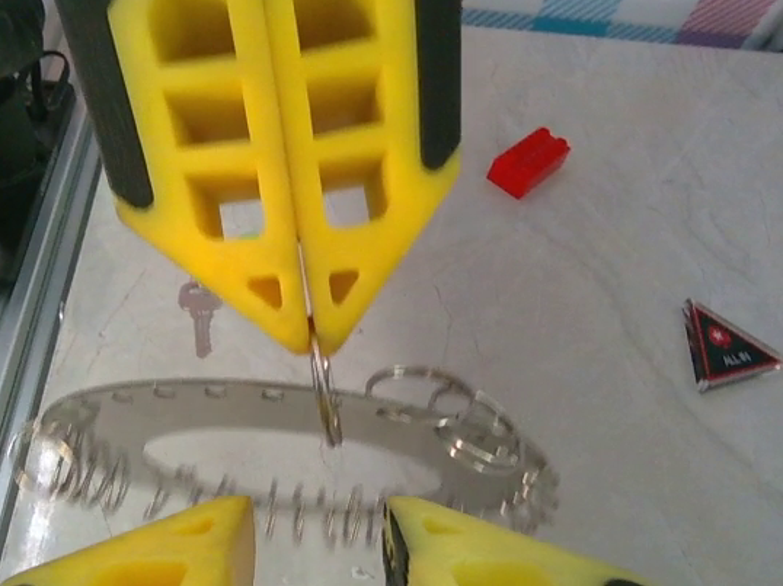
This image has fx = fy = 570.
Measured from the camera, the red triangle is 14.2 inches away.
The true width of the small red block is 1.4 inches.
From the viewpoint of this photo, the small red block is 16.9 inches away.
